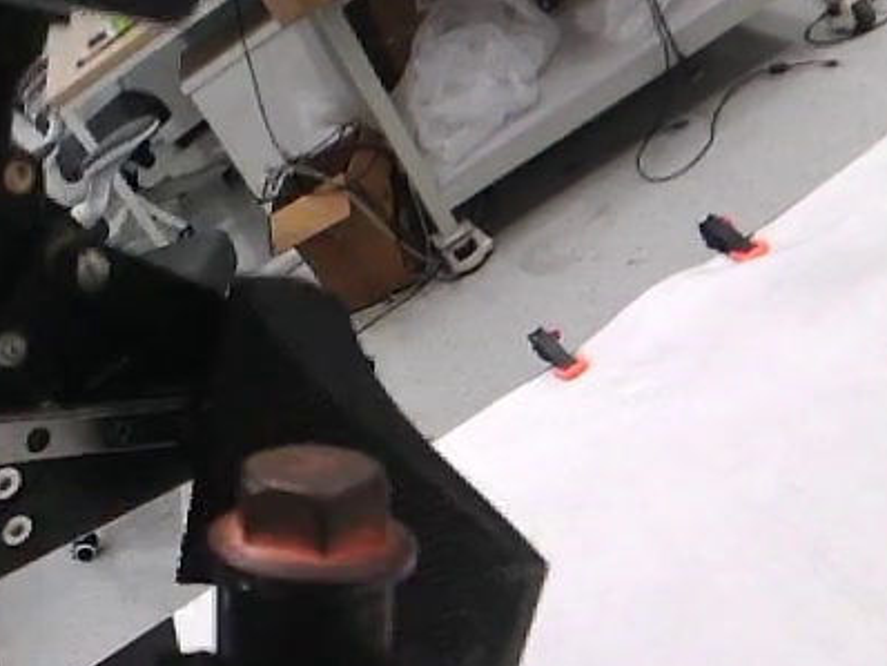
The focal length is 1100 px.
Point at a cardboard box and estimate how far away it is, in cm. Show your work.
Position in the image: (351, 252)
Edges: (322, 185), (383, 297)
Apparent size = sqrt((383 - 322)**2 + (297 - 185)**2) = 128 px
True size ~ 29.3 cm
Depth = focal length * true size / apparent size = 1100 * 29.3 / 128 = 251.8 cm
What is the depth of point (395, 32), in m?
2.586
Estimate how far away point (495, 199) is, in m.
2.630
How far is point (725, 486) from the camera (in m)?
0.541
